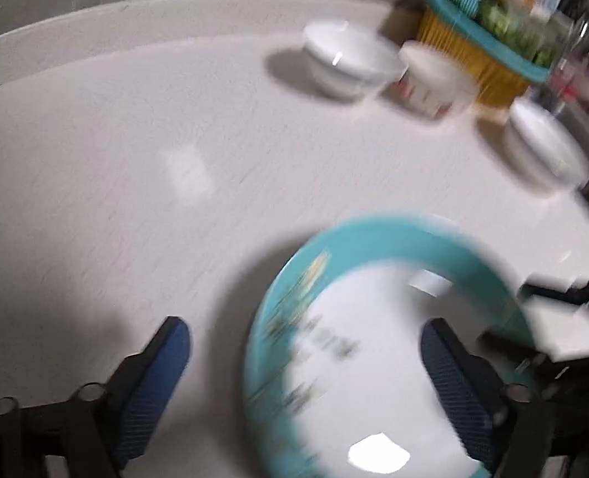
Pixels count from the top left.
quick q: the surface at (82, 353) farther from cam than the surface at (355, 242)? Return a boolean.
False
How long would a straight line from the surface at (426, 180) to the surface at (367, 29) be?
331 mm
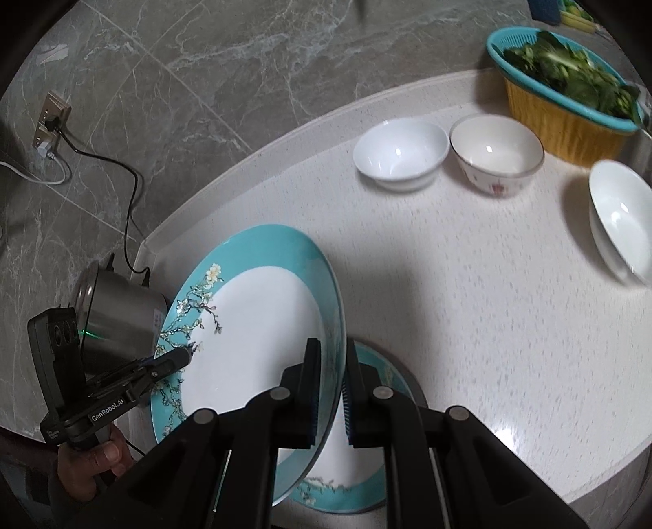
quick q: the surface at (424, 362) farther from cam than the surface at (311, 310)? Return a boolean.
True
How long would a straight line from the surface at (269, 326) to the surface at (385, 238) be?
186 mm
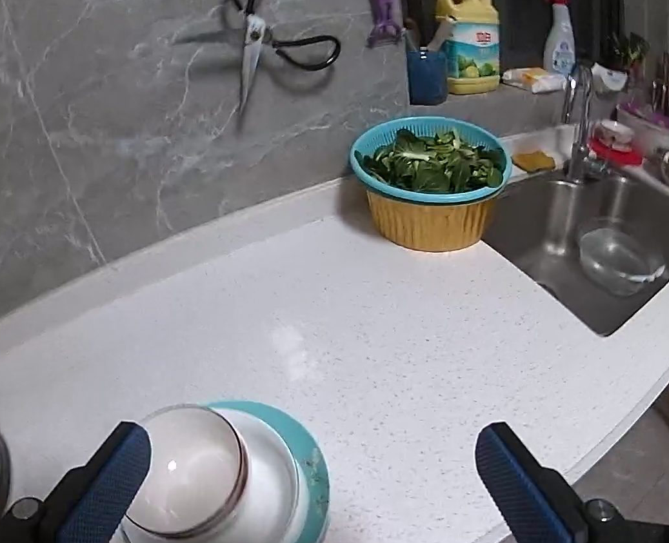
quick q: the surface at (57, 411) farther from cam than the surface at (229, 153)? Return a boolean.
False
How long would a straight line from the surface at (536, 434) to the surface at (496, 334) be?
152 mm
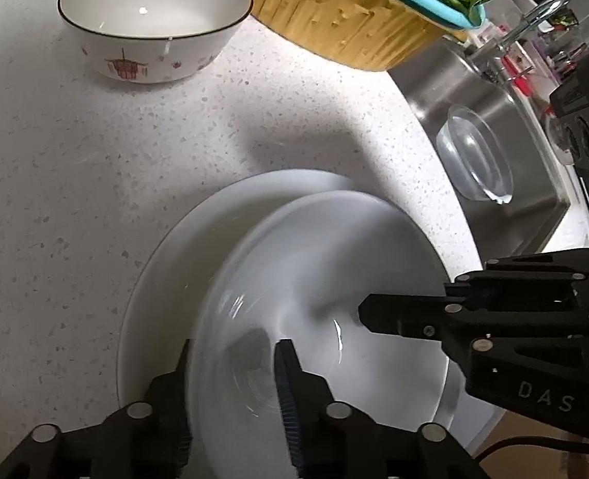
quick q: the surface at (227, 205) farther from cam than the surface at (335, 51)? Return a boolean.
False
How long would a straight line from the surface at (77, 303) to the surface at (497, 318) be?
213 mm
